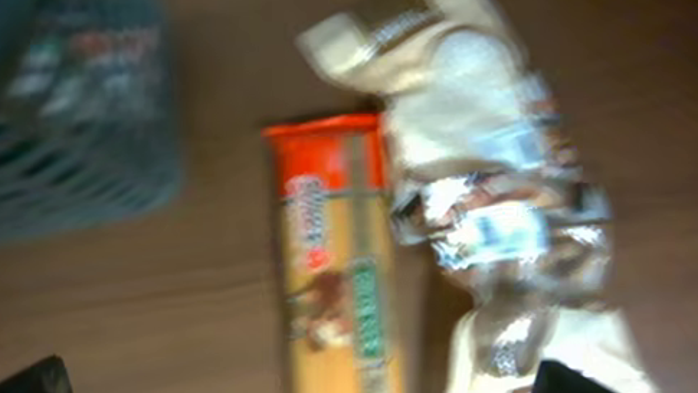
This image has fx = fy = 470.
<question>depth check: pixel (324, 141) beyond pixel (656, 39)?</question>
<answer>No</answer>
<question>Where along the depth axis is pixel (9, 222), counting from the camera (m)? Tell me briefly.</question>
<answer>The z-distance from the camera to pixel (9, 222) is 0.280m.</answer>
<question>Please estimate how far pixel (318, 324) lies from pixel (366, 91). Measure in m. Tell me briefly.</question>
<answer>The real-world distance between pixel (318, 324) and pixel (366, 91) is approximately 0.203m.</answer>
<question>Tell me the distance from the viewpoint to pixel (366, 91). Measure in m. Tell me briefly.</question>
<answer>In camera coordinates, pixel (366, 91) has a depth of 0.415m.</answer>
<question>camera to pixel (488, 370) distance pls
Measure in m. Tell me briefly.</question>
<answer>Along the camera's viewing axis, pixel (488, 370) is 0.337m out.</answer>
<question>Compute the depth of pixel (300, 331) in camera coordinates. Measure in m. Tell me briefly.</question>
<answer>Judging by eye, pixel (300, 331) is 0.348m from the camera.</answer>
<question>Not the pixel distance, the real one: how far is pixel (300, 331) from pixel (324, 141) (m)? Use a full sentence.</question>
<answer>The vector from pixel (300, 331) to pixel (324, 141) has a length of 0.150m.</answer>
